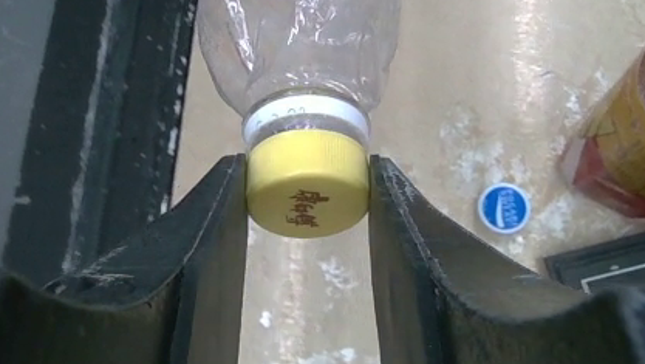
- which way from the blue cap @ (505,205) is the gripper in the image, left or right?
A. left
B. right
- A
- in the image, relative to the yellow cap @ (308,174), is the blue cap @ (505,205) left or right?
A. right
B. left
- A
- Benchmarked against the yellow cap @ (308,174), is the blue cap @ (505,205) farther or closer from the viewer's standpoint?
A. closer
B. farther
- B
